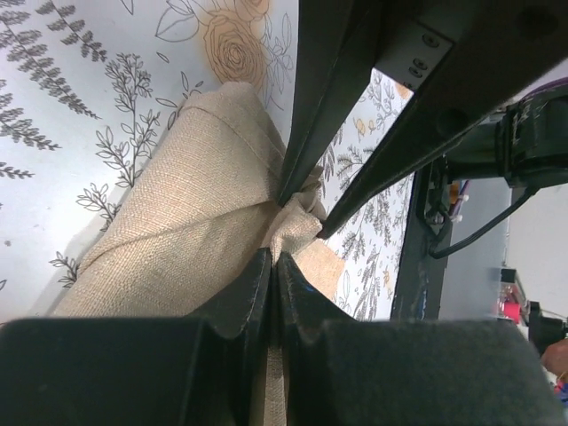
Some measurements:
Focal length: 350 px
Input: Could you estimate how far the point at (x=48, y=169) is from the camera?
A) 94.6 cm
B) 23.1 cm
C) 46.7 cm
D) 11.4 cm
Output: D
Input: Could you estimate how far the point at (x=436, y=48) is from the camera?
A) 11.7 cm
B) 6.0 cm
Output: A
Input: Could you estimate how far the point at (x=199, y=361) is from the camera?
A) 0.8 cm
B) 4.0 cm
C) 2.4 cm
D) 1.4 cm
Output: B
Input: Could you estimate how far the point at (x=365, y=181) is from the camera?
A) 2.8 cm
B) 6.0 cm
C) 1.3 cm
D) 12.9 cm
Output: D
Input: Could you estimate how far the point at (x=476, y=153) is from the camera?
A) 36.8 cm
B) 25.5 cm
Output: A
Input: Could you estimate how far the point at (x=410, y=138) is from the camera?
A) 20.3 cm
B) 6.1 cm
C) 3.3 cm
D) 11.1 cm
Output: D
